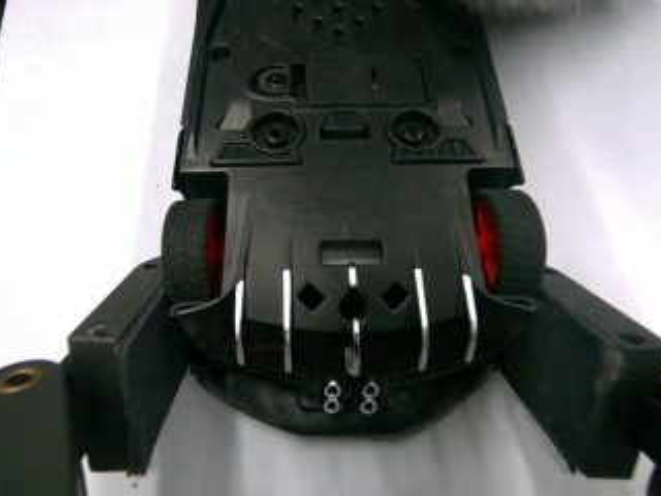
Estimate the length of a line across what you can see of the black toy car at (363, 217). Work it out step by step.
Physical size: about 6.5 cm
Edges: (168, 217), (538, 217)
Size in the image = 538 - 168 = 370 px
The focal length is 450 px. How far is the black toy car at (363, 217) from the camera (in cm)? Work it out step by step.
Distance = focal length * physical size / size in the image = 450 * 6.5 / 370 = 7.9 cm
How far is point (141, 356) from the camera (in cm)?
6.7
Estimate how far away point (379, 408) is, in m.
0.080
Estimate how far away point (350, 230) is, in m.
0.075
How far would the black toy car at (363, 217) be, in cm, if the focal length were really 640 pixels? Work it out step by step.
Distance = focal length * physical size / size in the image = 640 * 6.5 / 370 = 11.2 cm
